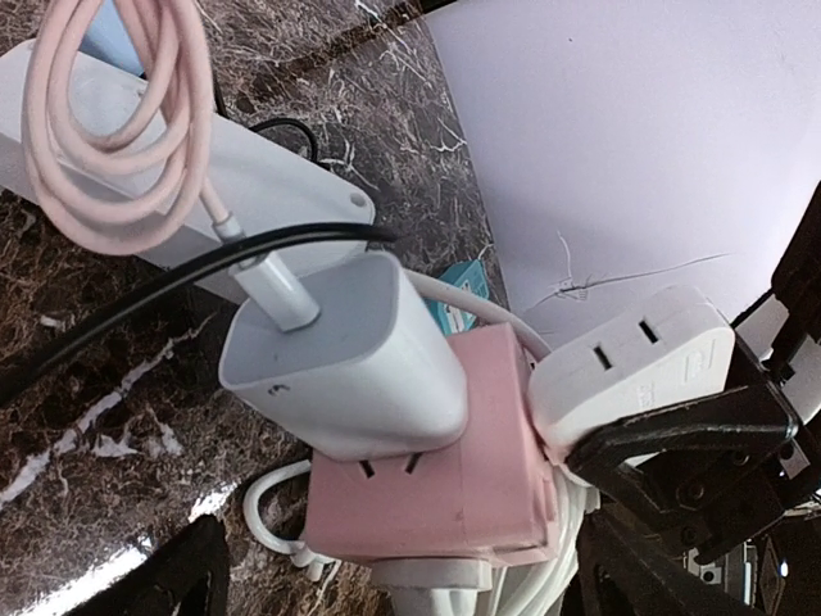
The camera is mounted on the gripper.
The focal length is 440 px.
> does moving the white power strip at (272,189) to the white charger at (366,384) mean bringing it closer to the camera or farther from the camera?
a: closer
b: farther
a
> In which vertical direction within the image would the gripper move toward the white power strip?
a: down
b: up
b
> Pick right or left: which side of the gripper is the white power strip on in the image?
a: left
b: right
a
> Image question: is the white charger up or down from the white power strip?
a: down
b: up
a
